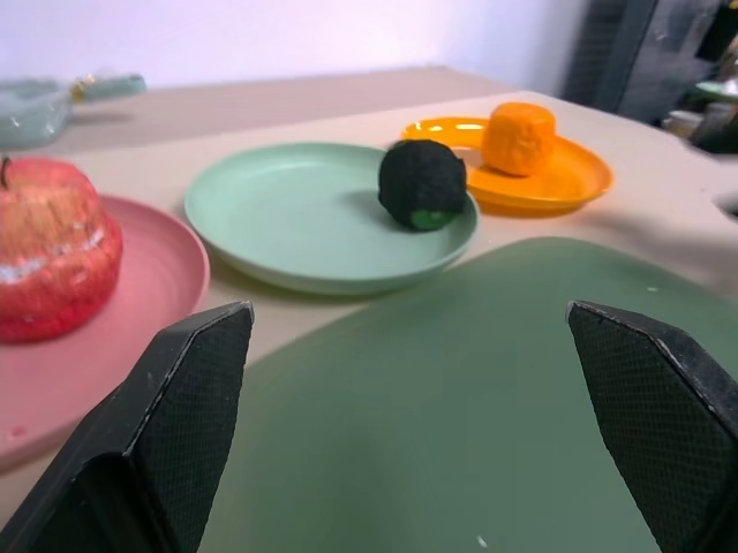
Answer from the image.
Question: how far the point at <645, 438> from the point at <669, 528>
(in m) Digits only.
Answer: 0.013

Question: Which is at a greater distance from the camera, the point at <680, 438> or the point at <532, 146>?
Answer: point at <532, 146>

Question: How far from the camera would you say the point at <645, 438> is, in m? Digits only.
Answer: 0.075

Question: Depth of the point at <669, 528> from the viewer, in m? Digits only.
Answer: 0.068

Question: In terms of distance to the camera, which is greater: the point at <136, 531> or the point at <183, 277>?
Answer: point at <183, 277>

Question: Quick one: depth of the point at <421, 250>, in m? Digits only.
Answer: 0.298

